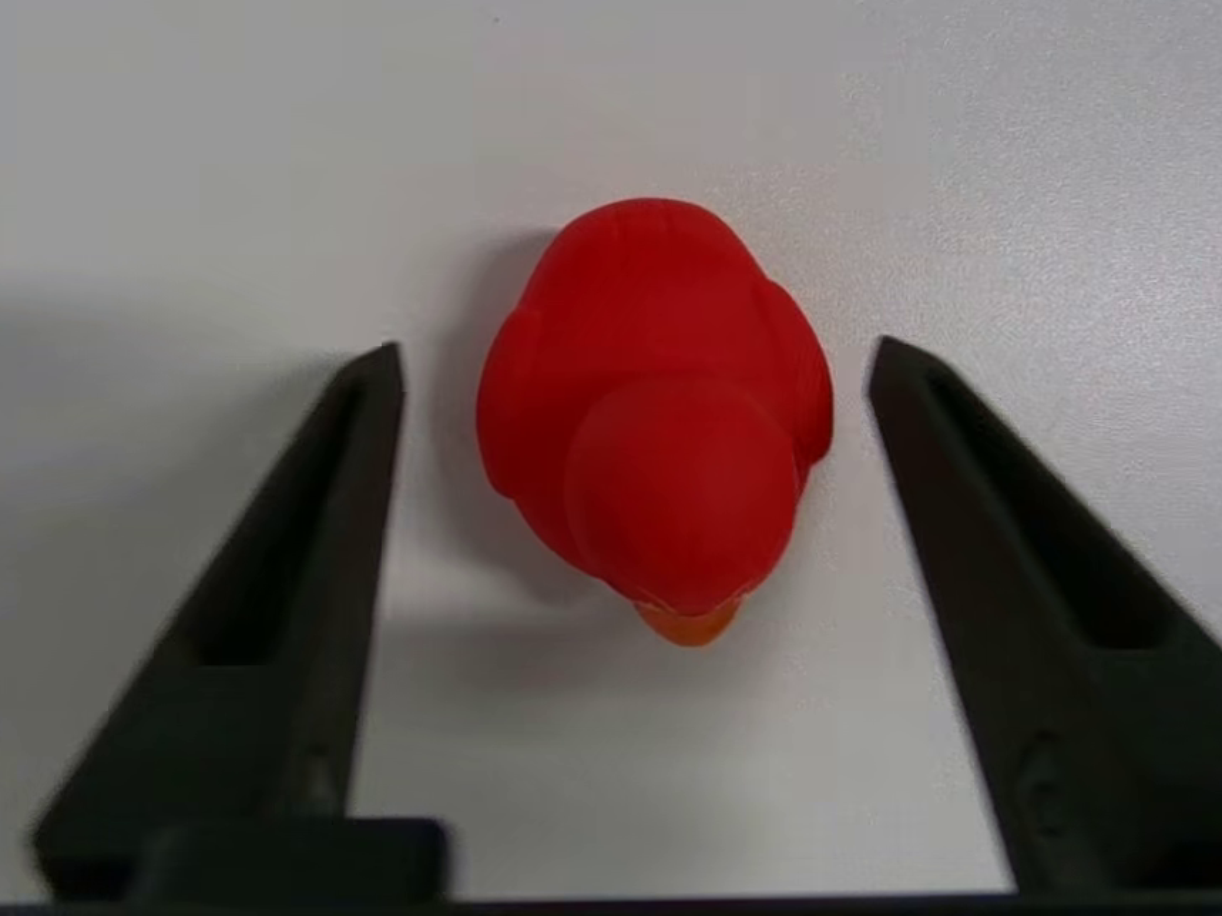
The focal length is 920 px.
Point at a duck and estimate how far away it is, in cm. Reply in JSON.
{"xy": [658, 419], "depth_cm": 9.8}
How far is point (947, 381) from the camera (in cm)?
10.9
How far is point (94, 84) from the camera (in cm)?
13.3
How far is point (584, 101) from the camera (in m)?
0.133
